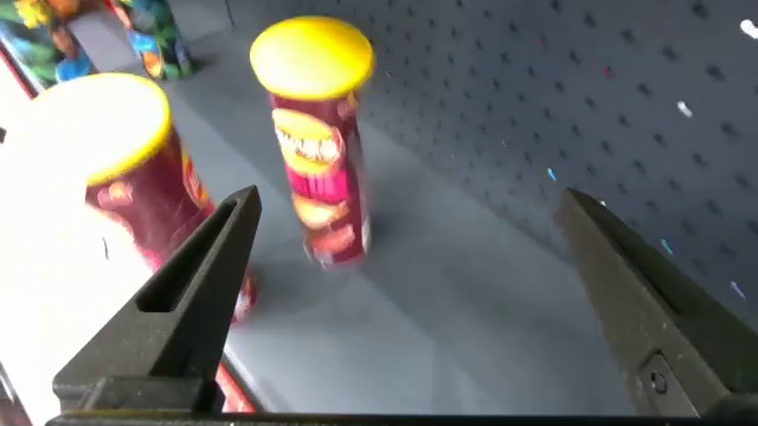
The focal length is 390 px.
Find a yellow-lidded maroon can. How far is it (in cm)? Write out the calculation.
Location: (101, 114)
Edges: (85, 197), (168, 104)
Span in pixels = sqrt((168 - 85)**2 + (197 - 104)**2) = 125 px
True span ~ 5.8 cm
Distance = focal length * true span / span in pixels = 390 * 5.8 / 125 = 18.1 cm
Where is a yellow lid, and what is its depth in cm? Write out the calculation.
Location: (312, 53)
Edges: (250, 58), (373, 58)
Span in pixels = 373 - 250 = 123 px
True span ~ 7.1 cm
Distance = focal length * true span / span in pixels = 390 * 7.1 / 123 = 22.5 cm
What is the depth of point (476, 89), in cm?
35.1
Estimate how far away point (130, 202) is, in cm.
19.2
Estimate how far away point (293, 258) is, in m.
0.379
